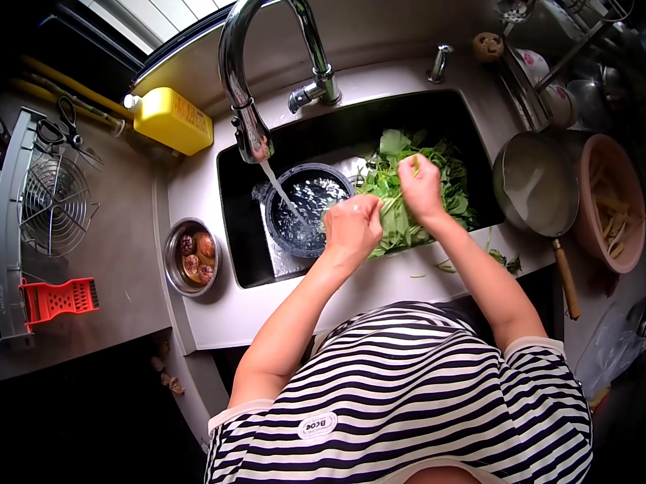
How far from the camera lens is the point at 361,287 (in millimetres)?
477

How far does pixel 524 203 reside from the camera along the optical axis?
0.383 metres

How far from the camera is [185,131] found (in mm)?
465

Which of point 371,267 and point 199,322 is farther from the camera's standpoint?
point 199,322

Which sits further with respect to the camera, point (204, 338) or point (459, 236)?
point (204, 338)

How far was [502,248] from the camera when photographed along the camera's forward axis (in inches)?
16.30

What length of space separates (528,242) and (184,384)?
89.8 centimetres

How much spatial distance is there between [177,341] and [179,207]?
0.339m

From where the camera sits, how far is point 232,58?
0.195m

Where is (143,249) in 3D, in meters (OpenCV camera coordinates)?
(-0.451, 0.012, 0.502)

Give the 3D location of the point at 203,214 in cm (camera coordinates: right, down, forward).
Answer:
(-29.2, -7.0, 55.6)

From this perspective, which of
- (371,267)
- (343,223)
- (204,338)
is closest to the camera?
(343,223)

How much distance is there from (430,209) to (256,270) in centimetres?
52.4

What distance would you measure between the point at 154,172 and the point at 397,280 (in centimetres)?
66.1

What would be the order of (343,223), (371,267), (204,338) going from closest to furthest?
(343,223), (371,267), (204,338)

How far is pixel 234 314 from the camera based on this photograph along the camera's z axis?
52.7cm

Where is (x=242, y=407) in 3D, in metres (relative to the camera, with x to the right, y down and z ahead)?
(-0.092, 0.176, 0.216)

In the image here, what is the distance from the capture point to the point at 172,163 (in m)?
0.562

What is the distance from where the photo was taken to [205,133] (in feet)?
1.705

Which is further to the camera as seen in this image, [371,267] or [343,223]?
[371,267]

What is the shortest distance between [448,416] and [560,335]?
0.552 meters

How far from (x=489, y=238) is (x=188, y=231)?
68.0 centimetres

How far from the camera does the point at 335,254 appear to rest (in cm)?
31.8
